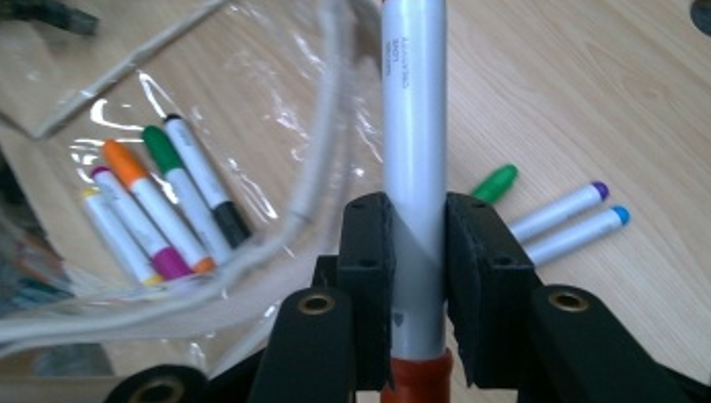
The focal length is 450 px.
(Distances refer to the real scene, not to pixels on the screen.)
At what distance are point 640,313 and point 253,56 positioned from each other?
33.7 centimetres

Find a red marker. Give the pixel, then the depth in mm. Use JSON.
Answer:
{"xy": [414, 144], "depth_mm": 99}

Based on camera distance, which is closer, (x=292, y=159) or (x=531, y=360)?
(x=531, y=360)

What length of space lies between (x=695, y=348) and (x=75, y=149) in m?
0.455

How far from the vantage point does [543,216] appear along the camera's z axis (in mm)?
288

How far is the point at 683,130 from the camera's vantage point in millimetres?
309

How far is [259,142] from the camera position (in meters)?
0.341

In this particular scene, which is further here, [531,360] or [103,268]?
[103,268]

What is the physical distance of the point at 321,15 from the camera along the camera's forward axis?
373 mm

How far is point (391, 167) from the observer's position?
0.103 m

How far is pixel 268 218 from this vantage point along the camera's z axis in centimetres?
32.0

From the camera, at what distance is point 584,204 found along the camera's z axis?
0.943ft

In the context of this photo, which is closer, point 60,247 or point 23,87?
point 60,247

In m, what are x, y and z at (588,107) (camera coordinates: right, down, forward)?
(0.174, -0.070, 0.322)

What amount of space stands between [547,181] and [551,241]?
0.047m

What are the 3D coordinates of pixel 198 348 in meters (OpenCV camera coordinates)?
(-0.102, 0.096, 0.296)

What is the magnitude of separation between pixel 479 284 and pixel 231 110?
0.315 m

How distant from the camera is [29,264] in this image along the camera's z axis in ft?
1.152
